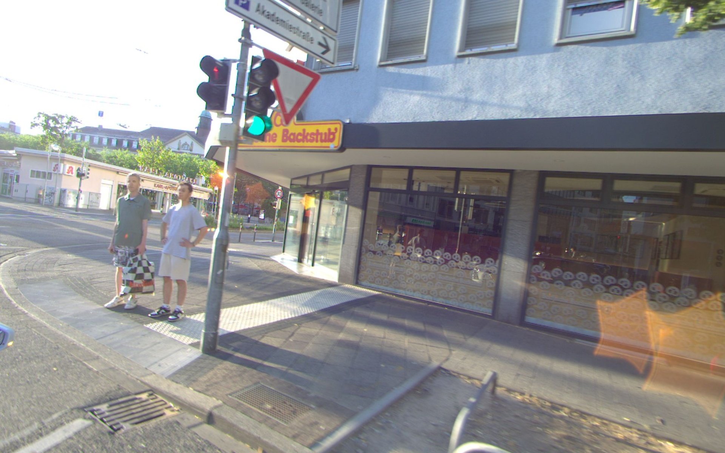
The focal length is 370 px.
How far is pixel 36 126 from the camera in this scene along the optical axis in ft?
142

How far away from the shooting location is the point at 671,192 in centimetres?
850

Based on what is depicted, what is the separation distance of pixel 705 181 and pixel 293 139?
22.2 feet

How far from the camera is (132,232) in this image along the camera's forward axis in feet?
16.9

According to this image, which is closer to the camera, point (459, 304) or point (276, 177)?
point (459, 304)

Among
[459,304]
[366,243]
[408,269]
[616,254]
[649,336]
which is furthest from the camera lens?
[616,254]

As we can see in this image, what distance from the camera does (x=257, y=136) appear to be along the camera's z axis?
3.90 m

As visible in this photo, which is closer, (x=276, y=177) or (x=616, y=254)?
(x=276, y=177)

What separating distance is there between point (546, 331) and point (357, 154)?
466 cm

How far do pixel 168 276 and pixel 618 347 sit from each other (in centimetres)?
683

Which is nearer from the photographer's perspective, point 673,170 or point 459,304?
point 673,170

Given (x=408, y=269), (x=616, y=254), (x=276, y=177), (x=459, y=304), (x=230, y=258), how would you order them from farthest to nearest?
(x=616, y=254), (x=276, y=177), (x=408, y=269), (x=459, y=304), (x=230, y=258)

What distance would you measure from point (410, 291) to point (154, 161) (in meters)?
54.5

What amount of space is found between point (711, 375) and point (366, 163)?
22.0 feet

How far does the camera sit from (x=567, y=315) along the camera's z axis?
6.40 meters

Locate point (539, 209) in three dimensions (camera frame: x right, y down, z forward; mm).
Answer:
(3110, -462, 6617)

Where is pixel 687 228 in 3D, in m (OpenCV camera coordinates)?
(8.08, -0.18, 9.30)

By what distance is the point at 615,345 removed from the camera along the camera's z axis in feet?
19.5

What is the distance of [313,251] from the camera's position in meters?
12.7

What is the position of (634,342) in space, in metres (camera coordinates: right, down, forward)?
(4.31, 1.63, 5.95)

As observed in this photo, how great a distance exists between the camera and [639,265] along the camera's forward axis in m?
14.4

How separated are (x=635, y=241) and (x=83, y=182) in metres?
38.5

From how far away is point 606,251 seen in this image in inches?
587
